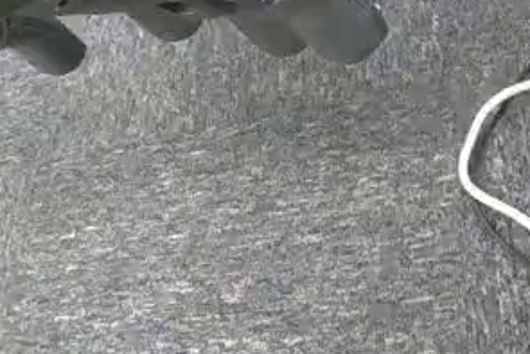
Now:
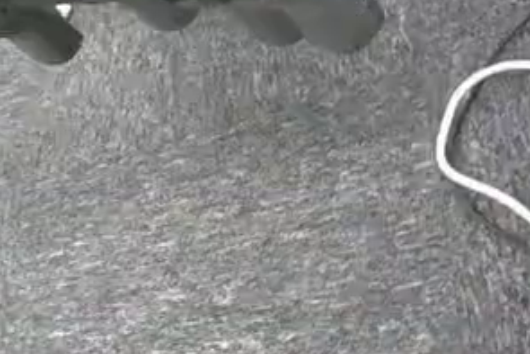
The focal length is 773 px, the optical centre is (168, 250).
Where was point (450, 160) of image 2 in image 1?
[471, 176]
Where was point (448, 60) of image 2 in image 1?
[478, 71]
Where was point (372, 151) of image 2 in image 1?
[393, 159]
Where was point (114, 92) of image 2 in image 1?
[136, 76]
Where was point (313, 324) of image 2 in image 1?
[320, 330]
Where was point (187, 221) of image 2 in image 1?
[201, 215]
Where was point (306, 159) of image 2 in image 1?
[325, 161]
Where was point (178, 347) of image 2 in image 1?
[183, 342]
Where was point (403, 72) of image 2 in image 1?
[431, 81]
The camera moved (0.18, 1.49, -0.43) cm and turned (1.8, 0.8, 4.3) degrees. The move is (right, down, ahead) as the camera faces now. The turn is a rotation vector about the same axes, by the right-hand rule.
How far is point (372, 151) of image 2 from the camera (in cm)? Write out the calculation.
Same point in image 1: (393, 159)
Lens distortion: small
Without the rotation = (393, 159) rotated by (-1.8, -0.8, -4.3) degrees = (374, 168)
Parallax in y = 168 - 151 = 17 px
Pixels from centre = 168 - 250 = -82 px
Depth = (focal length × move down - pixels from centre × move ahead) / parallax = (773 × 1.49 - (-82) × (-0.43)) / 17 = (1151.77 - 35.26) / 17 = 1116.51 / 17 = 65.7 cm
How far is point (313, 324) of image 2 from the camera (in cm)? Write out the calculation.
Same point in image 1: (320, 330)
Lens distortion: small
Without the rotation = (320, 330) rotated by (-1.8, -0.8, -4.3) degrees = (316, 343)
Parallax in y = 343 - 324 = 19 px
Pixels from centre = 343 - 250 = 93 px
Depth = (focal length × move down - pixels from centre × move ahead) / parallax = (773 × 1.49 - 93 × (-0.43)) / 19 = (1151.77 - (-39.99)) / 19 = 1191.76 / 19 = 62.7 cm
